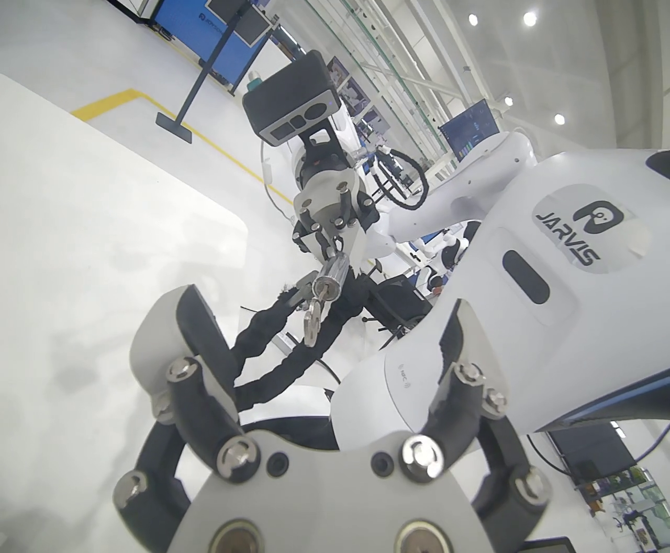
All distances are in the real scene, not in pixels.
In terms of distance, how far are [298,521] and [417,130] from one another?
22.168 feet

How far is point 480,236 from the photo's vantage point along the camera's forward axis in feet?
1.05

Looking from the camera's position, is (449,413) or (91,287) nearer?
(449,413)

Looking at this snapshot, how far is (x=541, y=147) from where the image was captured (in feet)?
14.61

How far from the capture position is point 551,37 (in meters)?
2.94

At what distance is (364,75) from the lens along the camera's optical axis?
16.139ft

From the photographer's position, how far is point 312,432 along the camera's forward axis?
952 mm

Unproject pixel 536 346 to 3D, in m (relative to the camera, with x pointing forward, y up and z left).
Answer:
(0.236, -0.057, -0.200)

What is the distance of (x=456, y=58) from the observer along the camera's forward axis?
405.4cm

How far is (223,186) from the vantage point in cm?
213.6

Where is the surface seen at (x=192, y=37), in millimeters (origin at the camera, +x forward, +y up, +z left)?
(2948, 3210, 1777)

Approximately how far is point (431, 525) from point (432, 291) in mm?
2741

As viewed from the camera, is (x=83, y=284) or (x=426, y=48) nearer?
(x=83, y=284)

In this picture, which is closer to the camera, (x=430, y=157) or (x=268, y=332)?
(x=268, y=332)

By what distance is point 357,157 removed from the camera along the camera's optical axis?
28.5 cm

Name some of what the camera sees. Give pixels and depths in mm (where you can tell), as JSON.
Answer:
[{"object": "keyhole", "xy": [324, 289], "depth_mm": 162}, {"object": "key", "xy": [311, 321]}]

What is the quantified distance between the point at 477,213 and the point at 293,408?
3.029 feet

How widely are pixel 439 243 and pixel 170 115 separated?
2.90 metres
